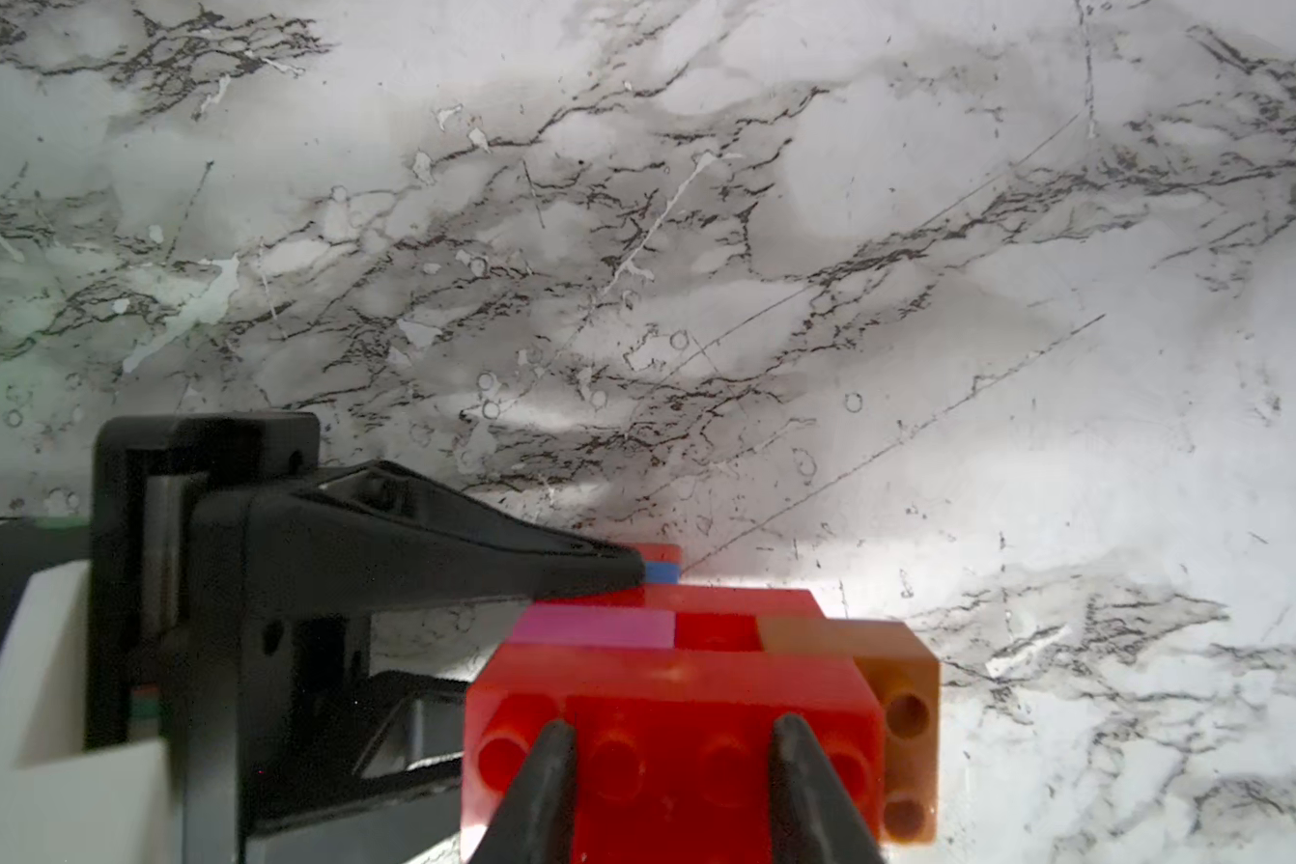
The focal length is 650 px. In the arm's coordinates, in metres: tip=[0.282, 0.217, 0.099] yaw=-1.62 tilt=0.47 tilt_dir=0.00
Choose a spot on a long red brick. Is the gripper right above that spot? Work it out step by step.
Long red brick: pixel (676, 835)
Spot straight below the gripper: (680, 764)
Gap right in the image ≈ -0.001 m
Gap up in the image ≈ -0.008 m
Image right, in the arm's axes = (cos(yaw), sin(yaw)) = (cos(-1.62), sin(-1.62)) = (-0.049, -0.999)
Image up, in the arm's axes = (-sin(yaw), cos(yaw)) = (0.999, -0.049)
Move = gap right × image right + gap up × image up = -0.001 × (-0.049, -0.999) + (-0.008) × (0.999, -0.049) = (-0.008, 0.001) m
New position = tip + move = (0.282, 0.217) + (-0.008, 0.001) = (0.274, 0.218) m
Length of the move = √((-0.008)² + 0.001²) = 0.008 m
Lined up (within 0.02 m)? 0.008 < 0.02, so yes
